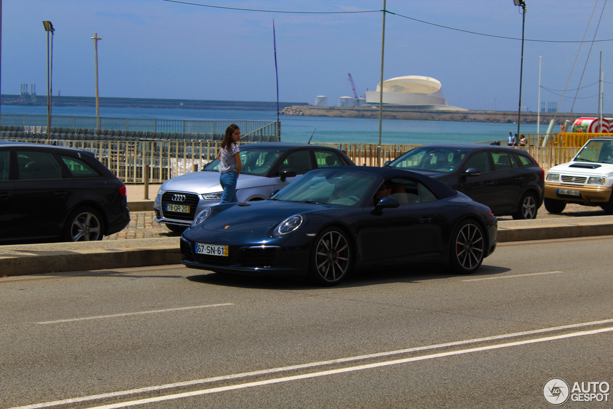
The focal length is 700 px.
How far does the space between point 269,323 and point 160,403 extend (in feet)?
7.11

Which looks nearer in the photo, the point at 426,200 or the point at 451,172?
the point at 426,200

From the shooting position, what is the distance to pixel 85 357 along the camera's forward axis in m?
5.10

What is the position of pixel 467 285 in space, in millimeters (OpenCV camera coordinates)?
(1981, 998, 8641)

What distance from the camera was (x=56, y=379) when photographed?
459cm

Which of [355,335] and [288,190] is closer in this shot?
[355,335]

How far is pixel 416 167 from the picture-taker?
15.0 metres

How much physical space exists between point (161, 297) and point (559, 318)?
160 inches

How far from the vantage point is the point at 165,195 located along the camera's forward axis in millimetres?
12195

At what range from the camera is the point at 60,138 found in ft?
127

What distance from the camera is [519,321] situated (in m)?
6.68

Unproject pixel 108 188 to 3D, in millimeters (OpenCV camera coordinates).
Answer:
(-2982, -246, 10578)

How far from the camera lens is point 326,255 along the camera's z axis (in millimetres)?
7980

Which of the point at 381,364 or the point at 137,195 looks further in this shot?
the point at 137,195

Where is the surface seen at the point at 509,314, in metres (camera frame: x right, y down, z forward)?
(2.03, 1.10, 7.00)

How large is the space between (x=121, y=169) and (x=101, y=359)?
1669cm

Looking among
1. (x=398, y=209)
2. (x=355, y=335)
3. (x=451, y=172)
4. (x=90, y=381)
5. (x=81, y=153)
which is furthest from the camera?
(x=451, y=172)

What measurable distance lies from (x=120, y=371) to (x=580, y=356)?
3.53 m

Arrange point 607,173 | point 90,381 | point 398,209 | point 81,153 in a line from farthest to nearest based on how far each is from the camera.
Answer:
1. point 607,173
2. point 81,153
3. point 398,209
4. point 90,381

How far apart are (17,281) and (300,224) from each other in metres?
3.40

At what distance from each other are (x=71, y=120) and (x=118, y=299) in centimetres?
3693

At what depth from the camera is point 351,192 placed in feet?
28.4

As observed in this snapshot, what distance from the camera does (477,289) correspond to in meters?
8.35
